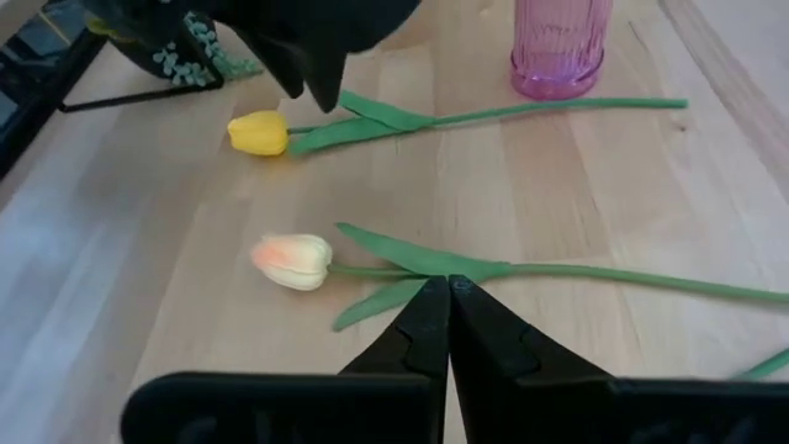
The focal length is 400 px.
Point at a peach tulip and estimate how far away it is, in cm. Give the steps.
Position in the image: (292, 260)
Opposite edges: (252, 262), (331, 262)
Size in the image = 331 - 252 = 79 px
Actual size ≈ 4.7 cm
Distance = focal length × actual size / size in the image = 400 × 4.7 / 79 = 23.8 cm
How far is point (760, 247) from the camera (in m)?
0.204
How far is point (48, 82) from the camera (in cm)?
44.9
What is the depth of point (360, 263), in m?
0.251
